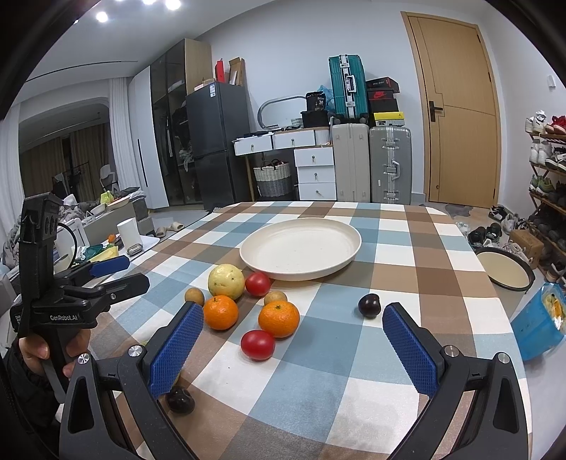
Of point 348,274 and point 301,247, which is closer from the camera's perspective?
point 348,274

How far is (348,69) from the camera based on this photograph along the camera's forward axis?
1.537 m

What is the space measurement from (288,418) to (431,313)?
0.200m

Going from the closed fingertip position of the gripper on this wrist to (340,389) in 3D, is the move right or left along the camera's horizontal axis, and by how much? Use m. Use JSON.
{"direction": "right", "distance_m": 0.041}

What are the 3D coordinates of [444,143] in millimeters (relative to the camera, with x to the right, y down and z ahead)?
(1888, -1260, 2005)

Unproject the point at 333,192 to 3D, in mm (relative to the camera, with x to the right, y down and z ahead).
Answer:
(406, -529, 2122)

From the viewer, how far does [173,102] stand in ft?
8.084

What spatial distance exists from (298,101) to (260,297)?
277.5 centimetres

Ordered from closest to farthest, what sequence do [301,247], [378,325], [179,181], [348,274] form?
[378,325]
[348,274]
[301,247]
[179,181]

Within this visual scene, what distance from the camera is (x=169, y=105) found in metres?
2.504

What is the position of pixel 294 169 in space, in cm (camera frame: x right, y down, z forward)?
(1.2, -84.8, 234.0)

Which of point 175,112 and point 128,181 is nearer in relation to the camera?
point 175,112

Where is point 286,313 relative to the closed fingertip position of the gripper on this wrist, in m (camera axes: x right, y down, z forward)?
(-0.008, 0.033, 0.086)

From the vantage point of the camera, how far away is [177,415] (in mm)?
134

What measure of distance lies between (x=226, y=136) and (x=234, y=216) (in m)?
2.214

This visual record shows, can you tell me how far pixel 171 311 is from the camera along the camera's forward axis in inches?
10.90

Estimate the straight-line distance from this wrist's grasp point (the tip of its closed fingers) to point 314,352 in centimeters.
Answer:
10.5

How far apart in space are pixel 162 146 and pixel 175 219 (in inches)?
53.22

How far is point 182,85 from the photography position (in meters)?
2.299

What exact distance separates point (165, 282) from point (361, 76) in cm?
226.3

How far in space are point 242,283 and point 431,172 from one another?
2.860 m

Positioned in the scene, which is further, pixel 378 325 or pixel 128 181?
pixel 128 181

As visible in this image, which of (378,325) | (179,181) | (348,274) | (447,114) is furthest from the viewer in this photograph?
(179,181)

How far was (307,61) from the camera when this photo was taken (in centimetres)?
195.9

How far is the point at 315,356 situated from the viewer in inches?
7.78

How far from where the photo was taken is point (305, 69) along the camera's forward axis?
203.1cm

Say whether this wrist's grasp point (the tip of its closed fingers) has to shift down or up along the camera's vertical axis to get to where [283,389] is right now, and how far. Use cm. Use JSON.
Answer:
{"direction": "down", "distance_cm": 9.5}
